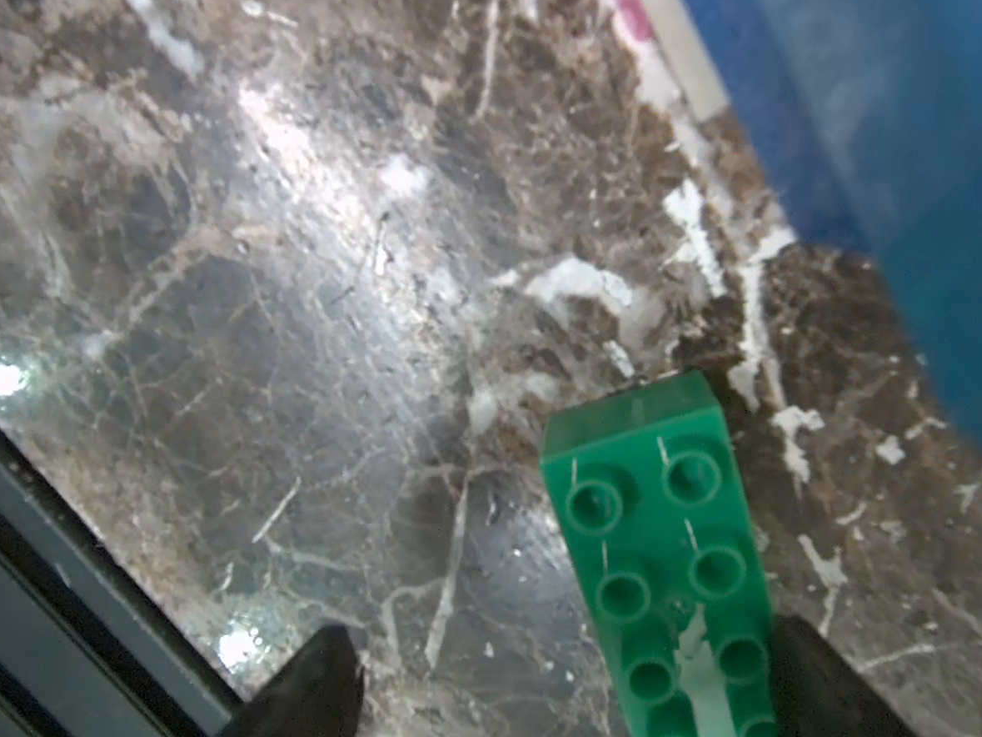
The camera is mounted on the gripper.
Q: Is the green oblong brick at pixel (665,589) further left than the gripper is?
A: nope
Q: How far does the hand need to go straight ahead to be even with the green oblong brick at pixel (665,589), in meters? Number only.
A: 0.005
